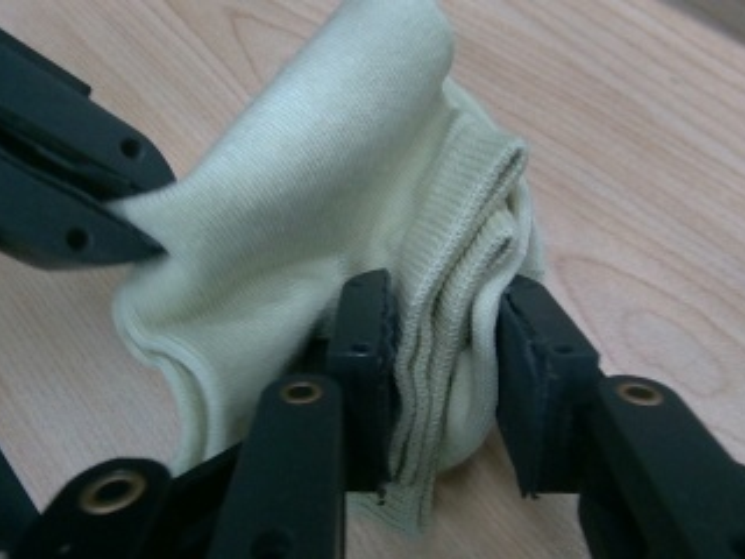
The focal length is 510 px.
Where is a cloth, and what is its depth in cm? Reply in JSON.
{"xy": [357, 180], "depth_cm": 7.7}
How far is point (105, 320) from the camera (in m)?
0.13
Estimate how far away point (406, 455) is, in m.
0.09
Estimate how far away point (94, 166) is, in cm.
7.0
